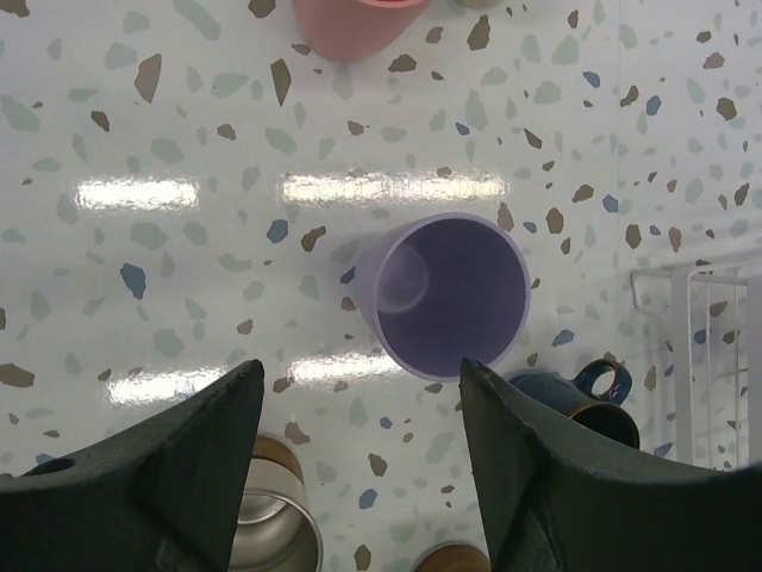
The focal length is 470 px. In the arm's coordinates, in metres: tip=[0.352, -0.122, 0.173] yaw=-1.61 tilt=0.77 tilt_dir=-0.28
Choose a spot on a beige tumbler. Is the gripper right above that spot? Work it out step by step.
Beige tumbler: at (276, 539)
Where the gripper would land: (317, 304)
Error right in the picture ~ -0.028 m
Error up in the picture ~ -0.142 m
Picture right, in the arm's axes = (cos(yaw), sin(yaw)) = (cos(-1.61), sin(-1.61)) = (-0.039, -0.999)
Picture up, in the arm's axes = (-sin(yaw), cos(yaw)) = (0.999, -0.039)
Move = error right * picture right + error up * picture up = -0.028 * (-0.039, -0.999) + (-0.142) * (0.999, -0.039) = (-0.141, 0.034) m
Goal = tip + move = (0.352, -0.122) + (-0.141, 0.034) = (0.211, -0.088) m
Length of the move = sqrt((-0.141)**2 + 0.034**2) = 0.145 m
Lined up (within 0.02 m)? 0.145 >= 0.02, so no
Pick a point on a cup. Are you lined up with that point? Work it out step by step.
Cup: at (441, 283)
Where the gripper would land: (317, 304)
Error right in the picture ~ 0.080 m
Error up in the picture ~ 0.014 m
Picture right, in the arm's axes = (cos(yaw), sin(yaw)) = (cos(-1.61), sin(-1.61)) = (-0.039, -0.999)
Picture up, in the arm's axes = (-sin(yaw), cos(yaw)) = (0.999, -0.039)
Move = error right * picture right + error up * picture up = 0.080 * (-0.039, -0.999) + 0.014 * (0.999, -0.039) = (0.011, -0.080) m
Goal = tip + move = (0.352, -0.122) + (0.011, -0.080) = (0.363, -0.202) m
Length of the move = sqrt(0.011**2 + (-0.080)**2) = 0.081 m
Lined up (within 0.02 m)? 0.081 >= 0.02, so no
